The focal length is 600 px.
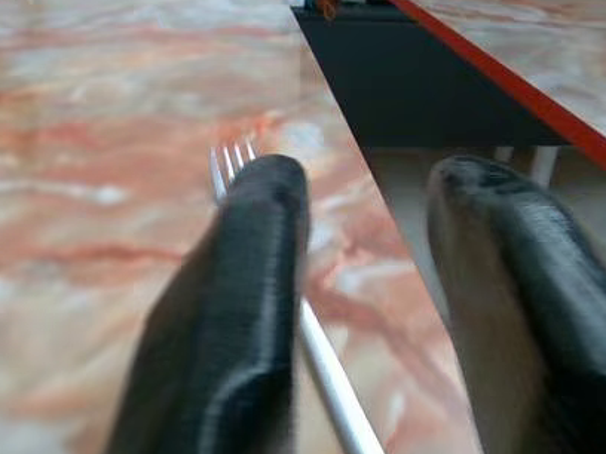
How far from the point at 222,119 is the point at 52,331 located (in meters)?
0.191

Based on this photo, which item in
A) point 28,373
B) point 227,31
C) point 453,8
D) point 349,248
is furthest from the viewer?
point 453,8

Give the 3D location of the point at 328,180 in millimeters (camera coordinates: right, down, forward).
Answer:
(12, -23, 291)

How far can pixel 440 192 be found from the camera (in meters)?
0.098

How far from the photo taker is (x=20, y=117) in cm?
33.7

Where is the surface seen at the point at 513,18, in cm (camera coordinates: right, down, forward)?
(23.3, -23.3, 66.0)

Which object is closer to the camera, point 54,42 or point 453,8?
point 54,42

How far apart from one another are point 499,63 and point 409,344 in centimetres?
38.5

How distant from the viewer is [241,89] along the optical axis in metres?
0.400

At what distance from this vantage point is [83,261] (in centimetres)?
22.2

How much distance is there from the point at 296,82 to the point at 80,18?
0.273 meters

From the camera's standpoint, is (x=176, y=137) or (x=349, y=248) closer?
(x=349, y=248)

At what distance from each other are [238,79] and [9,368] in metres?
0.290

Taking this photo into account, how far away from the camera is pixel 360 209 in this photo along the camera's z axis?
0.885 feet

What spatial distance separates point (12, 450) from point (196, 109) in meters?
0.250

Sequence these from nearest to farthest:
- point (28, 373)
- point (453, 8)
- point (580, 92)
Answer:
point (28, 373), point (580, 92), point (453, 8)

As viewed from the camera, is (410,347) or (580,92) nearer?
(410,347)

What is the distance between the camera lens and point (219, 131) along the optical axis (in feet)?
1.098

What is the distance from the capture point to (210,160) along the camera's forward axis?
0.302 m

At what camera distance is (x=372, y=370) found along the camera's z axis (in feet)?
0.601

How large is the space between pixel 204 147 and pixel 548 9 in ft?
1.863

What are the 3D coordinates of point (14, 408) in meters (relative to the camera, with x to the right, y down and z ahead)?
(-0.079, 0.050, 0.162)

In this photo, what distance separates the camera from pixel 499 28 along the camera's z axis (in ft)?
2.013
